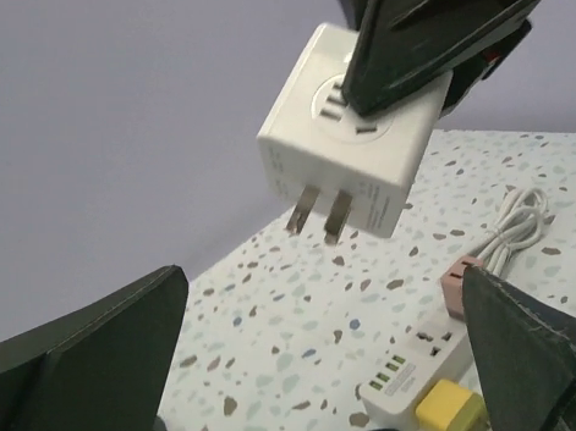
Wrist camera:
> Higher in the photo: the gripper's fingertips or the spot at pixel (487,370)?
In the photo, the gripper's fingertips appear higher than the spot at pixel (487,370).
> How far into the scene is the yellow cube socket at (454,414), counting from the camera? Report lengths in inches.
Looks like 13.9 in.
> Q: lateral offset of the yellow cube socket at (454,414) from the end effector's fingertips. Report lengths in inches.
Probably 3.4 in to the right.
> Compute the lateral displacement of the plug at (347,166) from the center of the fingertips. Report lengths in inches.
Around 0.3 in to the right.
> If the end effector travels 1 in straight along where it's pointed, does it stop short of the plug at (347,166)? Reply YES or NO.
YES
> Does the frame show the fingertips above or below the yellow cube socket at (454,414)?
The fingertips appear above the yellow cube socket at (454,414) in the frame.
